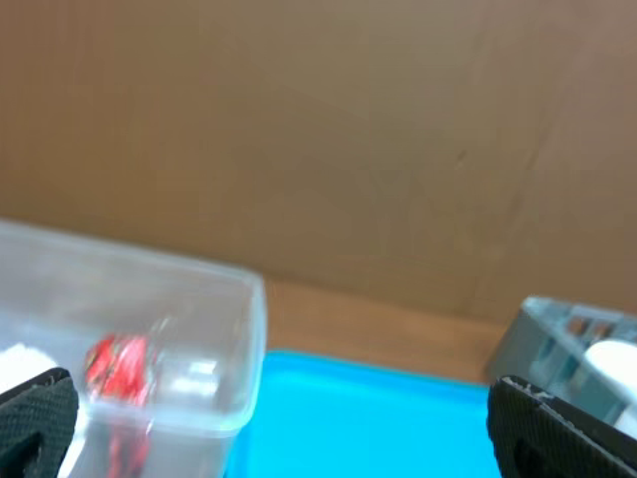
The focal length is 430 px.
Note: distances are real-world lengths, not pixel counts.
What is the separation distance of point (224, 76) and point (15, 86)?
0.926 feet

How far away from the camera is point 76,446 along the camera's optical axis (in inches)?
9.39

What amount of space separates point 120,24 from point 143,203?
9.11 inches

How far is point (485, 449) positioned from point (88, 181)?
1.904 ft

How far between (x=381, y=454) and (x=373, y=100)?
1.331 feet

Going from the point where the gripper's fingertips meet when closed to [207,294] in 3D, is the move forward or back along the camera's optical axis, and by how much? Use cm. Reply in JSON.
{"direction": "forward", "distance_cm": 29.1}

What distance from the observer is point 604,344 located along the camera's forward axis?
43.1 cm

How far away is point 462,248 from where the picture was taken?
0.64 metres

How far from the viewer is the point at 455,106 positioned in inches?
22.21

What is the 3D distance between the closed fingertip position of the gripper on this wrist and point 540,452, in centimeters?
5.1

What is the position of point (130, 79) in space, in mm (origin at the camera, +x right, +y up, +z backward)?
(-242, 206, -536)

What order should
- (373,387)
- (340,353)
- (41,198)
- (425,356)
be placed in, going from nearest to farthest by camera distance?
(373,387) → (340,353) → (425,356) → (41,198)

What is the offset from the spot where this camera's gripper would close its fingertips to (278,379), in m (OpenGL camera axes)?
(-0.032, -0.104, -0.328)

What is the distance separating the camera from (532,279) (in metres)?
0.67

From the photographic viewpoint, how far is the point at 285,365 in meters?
0.44

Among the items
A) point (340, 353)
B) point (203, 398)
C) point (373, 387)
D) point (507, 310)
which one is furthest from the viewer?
point (507, 310)

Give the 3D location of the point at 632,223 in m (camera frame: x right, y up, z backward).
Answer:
(0.445, 0.022, -0.644)

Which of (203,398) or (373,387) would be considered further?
(373,387)

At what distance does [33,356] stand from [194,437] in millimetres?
196

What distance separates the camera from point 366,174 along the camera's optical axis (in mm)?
594

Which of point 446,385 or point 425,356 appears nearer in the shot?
point 446,385

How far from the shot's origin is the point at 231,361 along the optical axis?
0.41 meters

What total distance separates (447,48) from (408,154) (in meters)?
0.14

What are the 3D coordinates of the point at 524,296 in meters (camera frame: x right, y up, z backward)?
(0.313, -0.088, -0.679)

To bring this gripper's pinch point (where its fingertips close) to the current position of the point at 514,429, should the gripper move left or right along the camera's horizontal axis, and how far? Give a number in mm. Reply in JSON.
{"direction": "right", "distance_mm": 48}

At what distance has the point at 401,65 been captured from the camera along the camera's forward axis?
54.2 cm

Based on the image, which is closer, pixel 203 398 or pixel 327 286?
pixel 203 398
